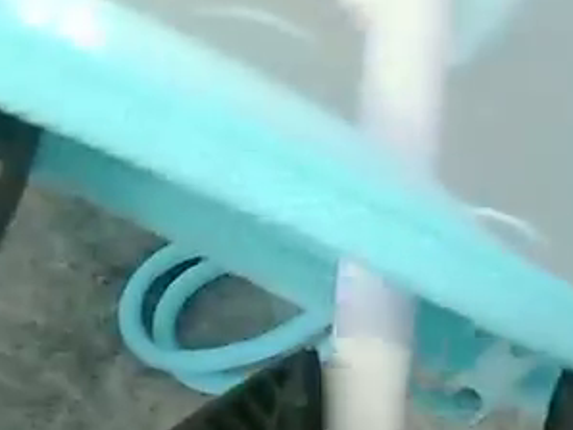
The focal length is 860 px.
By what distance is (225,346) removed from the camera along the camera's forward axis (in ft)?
0.738

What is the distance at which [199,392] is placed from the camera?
236 mm

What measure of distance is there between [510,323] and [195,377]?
124 millimetres

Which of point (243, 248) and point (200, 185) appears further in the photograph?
point (243, 248)

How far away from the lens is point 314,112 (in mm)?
118

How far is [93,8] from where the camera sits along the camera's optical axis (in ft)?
0.370

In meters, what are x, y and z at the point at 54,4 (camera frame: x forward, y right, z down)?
(0.112, -0.028, -0.026)

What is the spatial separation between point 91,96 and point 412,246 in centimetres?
4.4

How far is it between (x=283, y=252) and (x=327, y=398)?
27 millimetres

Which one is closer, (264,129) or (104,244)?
(264,129)

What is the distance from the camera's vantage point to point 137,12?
117mm

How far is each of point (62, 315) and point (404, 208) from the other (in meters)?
0.143

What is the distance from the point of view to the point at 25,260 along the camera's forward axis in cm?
23.3

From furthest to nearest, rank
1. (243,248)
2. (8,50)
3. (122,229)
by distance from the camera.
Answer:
1. (122,229)
2. (243,248)
3. (8,50)

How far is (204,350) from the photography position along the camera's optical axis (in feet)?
0.755

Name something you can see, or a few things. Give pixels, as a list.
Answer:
- white pen [400, 73]

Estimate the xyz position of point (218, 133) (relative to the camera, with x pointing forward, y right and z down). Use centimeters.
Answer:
(11.0, -0.8, -1.0)

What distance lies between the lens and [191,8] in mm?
122
